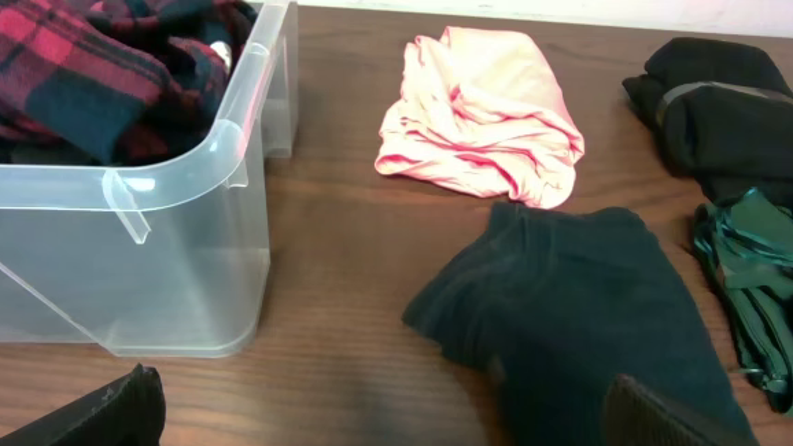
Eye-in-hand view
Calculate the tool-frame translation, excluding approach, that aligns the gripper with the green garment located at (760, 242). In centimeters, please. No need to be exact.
21 to the right, 3 down
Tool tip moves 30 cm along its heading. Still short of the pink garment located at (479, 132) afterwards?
No.
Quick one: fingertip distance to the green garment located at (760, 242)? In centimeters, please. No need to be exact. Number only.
27
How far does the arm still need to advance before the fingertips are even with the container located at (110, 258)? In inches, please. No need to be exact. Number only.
3
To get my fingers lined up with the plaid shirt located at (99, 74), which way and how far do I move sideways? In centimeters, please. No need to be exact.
12 to the left
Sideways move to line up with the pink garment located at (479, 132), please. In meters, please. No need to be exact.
0.07 to the right
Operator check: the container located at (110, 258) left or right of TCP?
left
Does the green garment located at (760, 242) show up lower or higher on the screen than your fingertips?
Higher.
